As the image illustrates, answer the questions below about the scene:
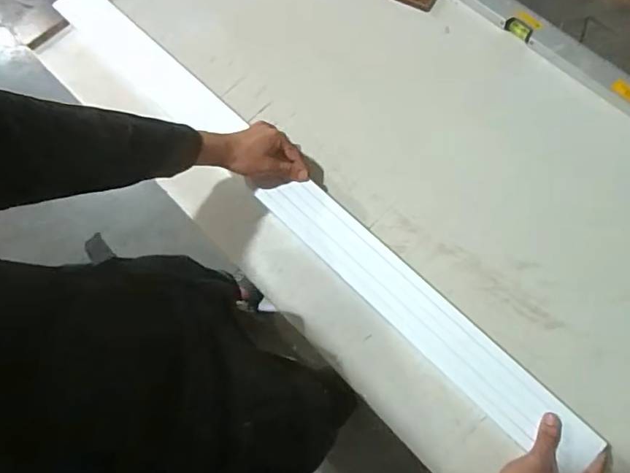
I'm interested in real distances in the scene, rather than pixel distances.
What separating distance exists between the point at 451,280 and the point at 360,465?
0.91 m

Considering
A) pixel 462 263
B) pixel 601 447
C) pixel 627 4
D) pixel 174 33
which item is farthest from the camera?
pixel 627 4

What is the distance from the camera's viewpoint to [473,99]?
2.651 ft

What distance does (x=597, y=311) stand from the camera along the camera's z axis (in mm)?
653

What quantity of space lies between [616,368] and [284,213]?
534 mm

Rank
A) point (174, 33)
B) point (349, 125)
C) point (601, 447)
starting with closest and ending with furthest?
point (601, 447), point (349, 125), point (174, 33)

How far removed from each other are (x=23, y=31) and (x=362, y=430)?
2.18 m

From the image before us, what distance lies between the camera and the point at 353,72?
32.76 inches

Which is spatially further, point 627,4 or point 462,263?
point 627,4

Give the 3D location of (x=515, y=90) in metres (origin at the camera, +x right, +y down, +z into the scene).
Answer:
(0.362, -0.264, 0.780)

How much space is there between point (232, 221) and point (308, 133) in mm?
199

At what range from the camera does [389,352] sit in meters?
0.66

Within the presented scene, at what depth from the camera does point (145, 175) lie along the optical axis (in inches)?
24.10

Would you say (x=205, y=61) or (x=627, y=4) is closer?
(x=205, y=61)

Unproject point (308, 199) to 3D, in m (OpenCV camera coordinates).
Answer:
(-0.007, -0.057, 0.706)

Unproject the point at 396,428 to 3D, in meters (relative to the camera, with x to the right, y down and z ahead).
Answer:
(0.117, 0.266, 0.641)

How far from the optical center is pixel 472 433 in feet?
2.01

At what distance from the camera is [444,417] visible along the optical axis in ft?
2.03

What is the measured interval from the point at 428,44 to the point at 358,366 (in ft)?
1.90

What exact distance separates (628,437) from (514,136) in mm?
506

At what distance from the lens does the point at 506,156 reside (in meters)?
0.80

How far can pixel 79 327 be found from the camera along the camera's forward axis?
1.275ft

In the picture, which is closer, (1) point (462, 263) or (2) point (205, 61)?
(1) point (462, 263)
